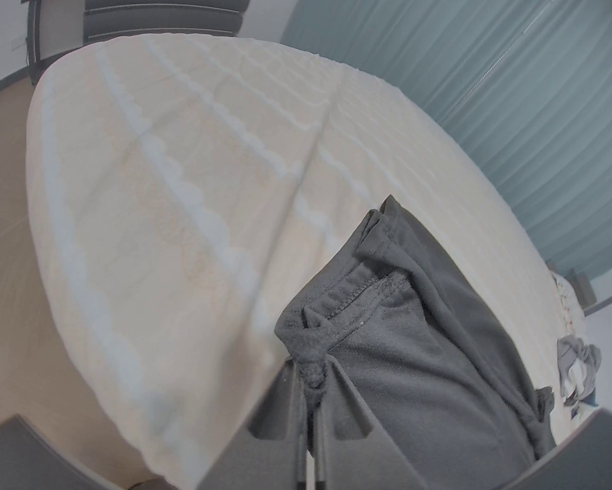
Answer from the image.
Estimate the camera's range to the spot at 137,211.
10cm
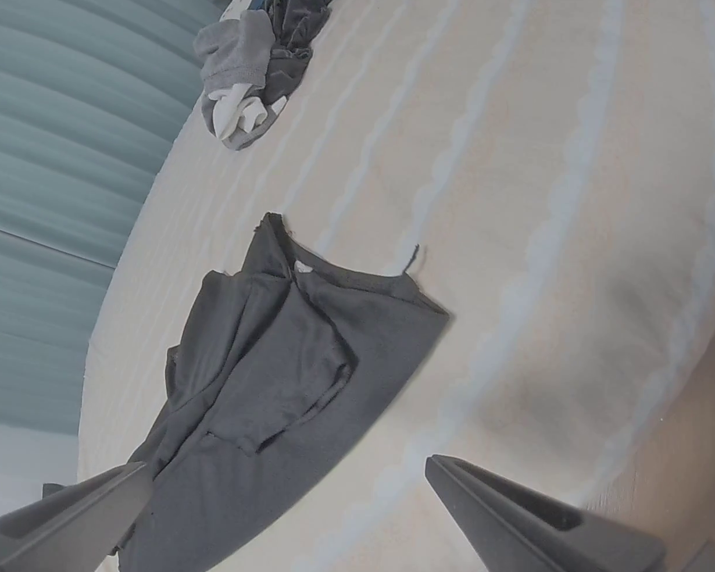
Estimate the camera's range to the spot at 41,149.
86cm
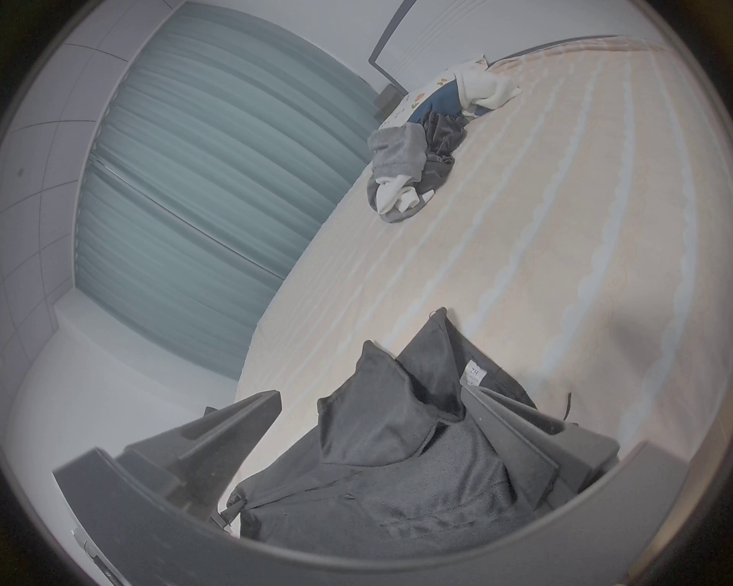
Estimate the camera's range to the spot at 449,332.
18cm
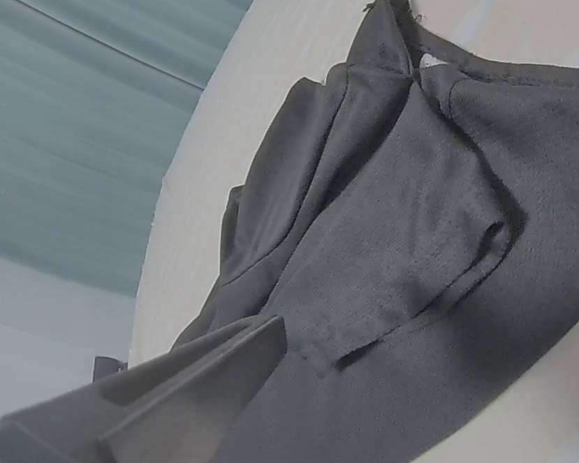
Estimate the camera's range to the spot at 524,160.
9cm
